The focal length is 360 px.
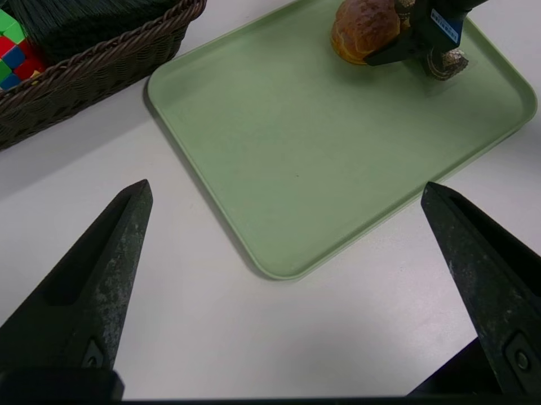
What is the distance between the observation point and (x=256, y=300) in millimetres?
344

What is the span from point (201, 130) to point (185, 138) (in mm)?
19

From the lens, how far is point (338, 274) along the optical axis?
35.8 centimetres

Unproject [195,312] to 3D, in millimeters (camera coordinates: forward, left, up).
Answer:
(337, 70, -103)

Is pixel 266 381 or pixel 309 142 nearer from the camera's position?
pixel 266 381

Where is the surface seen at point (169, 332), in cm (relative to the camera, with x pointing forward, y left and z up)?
(33.0, 9.3, -12.0)

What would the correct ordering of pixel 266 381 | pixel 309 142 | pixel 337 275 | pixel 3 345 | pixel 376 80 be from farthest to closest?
pixel 376 80 → pixel 309 142 → pixel 337 275 → pixel 266 381 → pixel 3 345

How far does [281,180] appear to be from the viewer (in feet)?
1.24

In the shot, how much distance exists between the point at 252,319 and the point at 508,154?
1.099ft

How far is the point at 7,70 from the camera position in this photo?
0.32 m

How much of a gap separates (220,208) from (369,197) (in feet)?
0.51

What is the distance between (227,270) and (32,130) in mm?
244

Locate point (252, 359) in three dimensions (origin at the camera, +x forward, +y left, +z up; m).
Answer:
(0.329, 0.017, -0.143)

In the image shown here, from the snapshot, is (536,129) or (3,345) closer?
(3,345)

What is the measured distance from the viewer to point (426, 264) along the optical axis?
0.37m

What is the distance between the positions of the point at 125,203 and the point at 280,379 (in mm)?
276

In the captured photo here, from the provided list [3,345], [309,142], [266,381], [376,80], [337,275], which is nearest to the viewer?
[3,345]

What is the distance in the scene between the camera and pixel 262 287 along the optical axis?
348mm

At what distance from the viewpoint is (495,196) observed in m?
0.39

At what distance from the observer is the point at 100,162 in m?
0.37

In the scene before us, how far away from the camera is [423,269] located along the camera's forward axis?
36.6 centimetres

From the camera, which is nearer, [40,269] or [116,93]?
[40,269]

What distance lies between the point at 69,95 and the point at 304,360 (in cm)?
33.0
